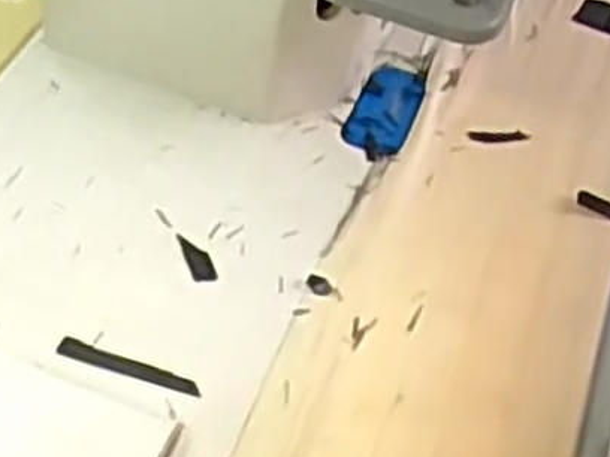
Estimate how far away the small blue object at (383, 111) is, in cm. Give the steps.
Opposite edges: (414, 70), (369, 159)
Real size ≈ 4.4 cm
Apparent size = √((414 − 369)² + (159 − 70)²) = 100 px
Focal length ≈ 1160 px
Depth = focal length × real size / apparent size = 1160 × 4.4 / 100 = 51.0 cm
